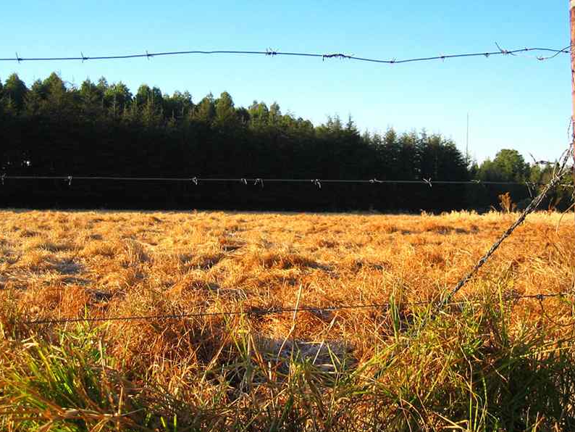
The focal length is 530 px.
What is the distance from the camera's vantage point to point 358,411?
2.18 m

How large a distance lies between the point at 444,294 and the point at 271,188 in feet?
90.5

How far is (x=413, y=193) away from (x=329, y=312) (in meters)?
26.3

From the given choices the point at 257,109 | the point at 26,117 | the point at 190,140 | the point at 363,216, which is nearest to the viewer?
the point at 363,216

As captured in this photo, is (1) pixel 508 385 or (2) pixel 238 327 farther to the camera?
(2) pixel 238 327

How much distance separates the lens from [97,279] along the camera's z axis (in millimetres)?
5953

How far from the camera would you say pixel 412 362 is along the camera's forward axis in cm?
220

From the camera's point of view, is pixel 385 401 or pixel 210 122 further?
pixel 210 122

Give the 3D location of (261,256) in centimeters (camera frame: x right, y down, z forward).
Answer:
(-31, 49, 649)

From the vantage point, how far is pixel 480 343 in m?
2.23

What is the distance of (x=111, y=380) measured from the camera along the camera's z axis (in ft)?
6.48

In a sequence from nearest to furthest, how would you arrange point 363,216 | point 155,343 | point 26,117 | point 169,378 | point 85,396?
point 85,396 → point 169,378 → point 155,343 → point 363,216 → point 26,117

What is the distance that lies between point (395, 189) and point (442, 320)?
26837 mm

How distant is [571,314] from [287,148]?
1209 inches

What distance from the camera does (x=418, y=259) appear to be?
599cm

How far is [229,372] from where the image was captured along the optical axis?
2956 millimetres

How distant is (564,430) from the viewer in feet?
6.79

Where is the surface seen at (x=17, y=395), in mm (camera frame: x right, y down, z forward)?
(-942, 625, 1903)

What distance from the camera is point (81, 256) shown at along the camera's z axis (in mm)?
7260

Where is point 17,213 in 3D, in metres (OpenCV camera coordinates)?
(-7.94, -0.08, 15.96)

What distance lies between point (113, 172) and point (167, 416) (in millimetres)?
24592

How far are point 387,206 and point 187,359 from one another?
27.5m
